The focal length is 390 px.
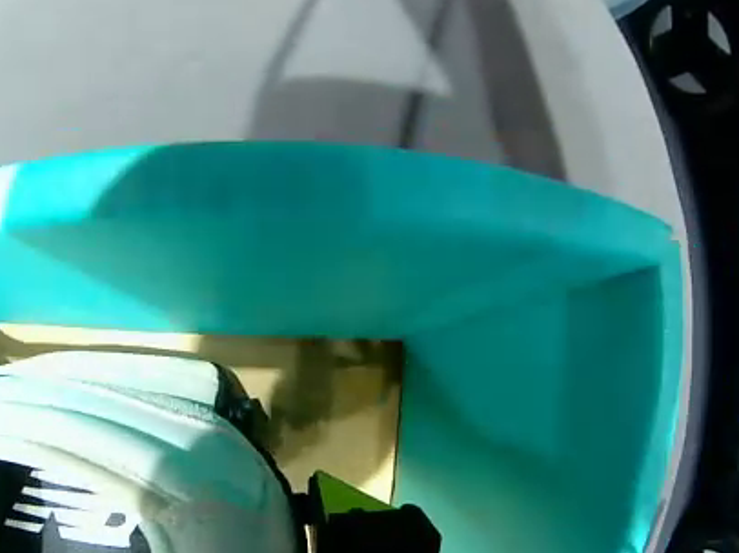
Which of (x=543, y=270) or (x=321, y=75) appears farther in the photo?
(x=321, y=75)

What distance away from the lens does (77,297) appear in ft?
0.238

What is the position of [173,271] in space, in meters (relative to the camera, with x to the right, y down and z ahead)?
(-0.032, -0.001, 0.057)

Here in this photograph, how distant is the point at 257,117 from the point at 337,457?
173 mm

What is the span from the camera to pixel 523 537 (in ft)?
0.230

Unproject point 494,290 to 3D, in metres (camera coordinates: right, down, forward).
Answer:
(0.024, 0.002, 0.072)

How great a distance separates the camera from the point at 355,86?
0.649 feet

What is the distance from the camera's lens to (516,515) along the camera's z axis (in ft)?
0.247

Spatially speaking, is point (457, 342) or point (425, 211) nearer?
point (425, 211)

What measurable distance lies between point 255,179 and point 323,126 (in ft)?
0.551

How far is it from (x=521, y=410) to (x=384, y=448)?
0.103 meters

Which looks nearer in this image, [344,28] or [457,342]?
[457,342]

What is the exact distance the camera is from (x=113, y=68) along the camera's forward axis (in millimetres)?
169

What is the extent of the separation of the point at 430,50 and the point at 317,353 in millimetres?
198

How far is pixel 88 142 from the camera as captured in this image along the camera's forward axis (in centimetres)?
16.0

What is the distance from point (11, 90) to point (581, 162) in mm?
387

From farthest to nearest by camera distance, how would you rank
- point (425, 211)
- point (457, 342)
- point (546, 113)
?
point (546, 113) → point (457, 342) → point (425, 211)

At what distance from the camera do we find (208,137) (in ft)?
0.577

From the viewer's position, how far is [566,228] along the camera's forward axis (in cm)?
4.5

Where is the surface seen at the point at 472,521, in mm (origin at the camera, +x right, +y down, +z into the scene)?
(34, 69, 94)

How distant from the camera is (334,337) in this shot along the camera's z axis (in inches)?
6.46

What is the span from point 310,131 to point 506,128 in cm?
12.1

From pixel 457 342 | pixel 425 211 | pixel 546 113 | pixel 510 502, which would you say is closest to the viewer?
pixel 425 211
